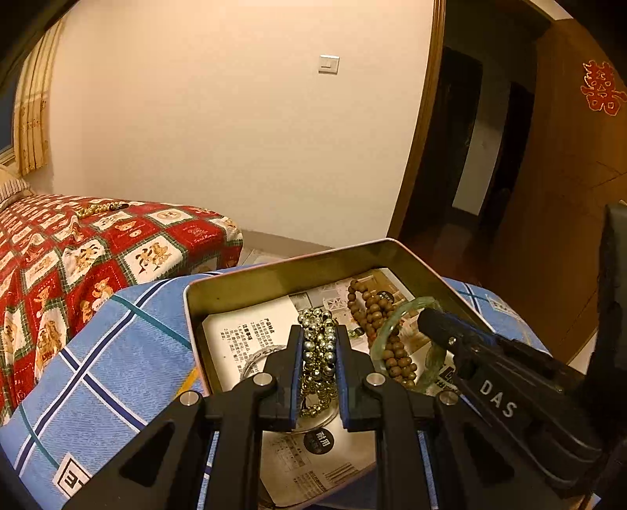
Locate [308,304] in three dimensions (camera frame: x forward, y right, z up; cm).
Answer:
(21.1, -0.7, -3.0)

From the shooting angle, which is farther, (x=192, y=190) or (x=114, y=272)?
(x=192, y=190)

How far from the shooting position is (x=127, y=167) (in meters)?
1.154

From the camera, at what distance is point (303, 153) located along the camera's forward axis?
106.1 centimetres

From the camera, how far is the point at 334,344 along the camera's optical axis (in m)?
0.113

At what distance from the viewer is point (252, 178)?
3.806 feet

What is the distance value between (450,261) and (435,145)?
1424 mm

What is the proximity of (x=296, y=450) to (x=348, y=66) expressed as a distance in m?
1.228

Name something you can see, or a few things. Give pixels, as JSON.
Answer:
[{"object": "clear bangle", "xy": [255, 361]}, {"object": "blue plaid cloth", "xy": [106, 353]}, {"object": "red patterned cover", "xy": [78, 243]}, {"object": "silver bead bracelet", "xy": [318, 353]}, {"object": "open door", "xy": [568, 196]}, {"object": "brown wooden bead bracelet", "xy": [368, 302]}]

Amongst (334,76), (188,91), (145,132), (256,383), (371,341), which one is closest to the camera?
(256,383)

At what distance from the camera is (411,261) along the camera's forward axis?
0.723ft

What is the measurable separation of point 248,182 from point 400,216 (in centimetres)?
81.4

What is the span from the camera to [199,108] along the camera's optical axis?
0.947 m

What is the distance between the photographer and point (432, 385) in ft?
0.511

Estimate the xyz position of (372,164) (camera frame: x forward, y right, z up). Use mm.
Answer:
(1045, 268, 500)

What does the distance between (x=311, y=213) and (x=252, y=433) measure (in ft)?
4.056

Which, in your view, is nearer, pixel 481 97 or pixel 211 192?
pixel 211 192

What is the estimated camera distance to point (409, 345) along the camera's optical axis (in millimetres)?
189
